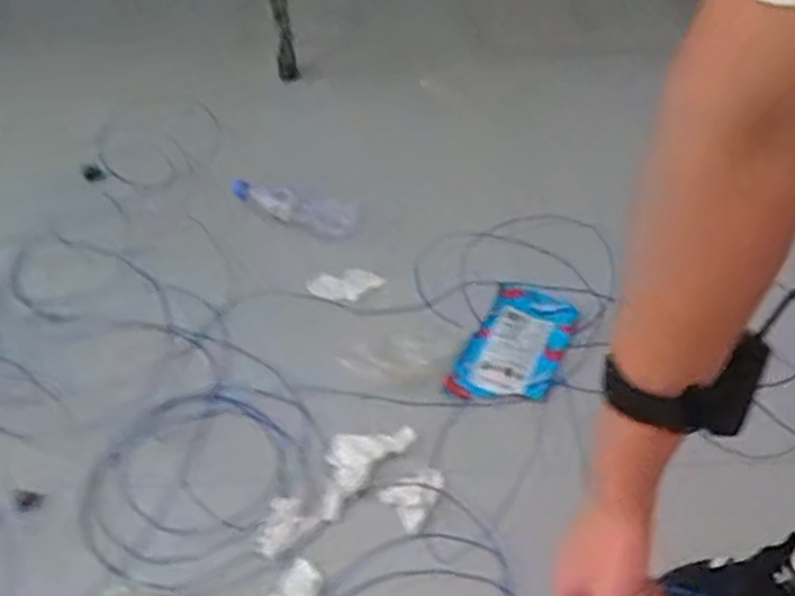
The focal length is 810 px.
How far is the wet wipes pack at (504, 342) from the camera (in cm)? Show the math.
Endpoints: (543, 291), (481, 399)
Physical span ≈ 18.8 cm
Apparent span = √((543 − 481)² + (399 − 291)²) = 125 px
Distance = focal length × physical span ÷ apparent span = 810 × 18.8 ÷ 125 = 121.8 cm
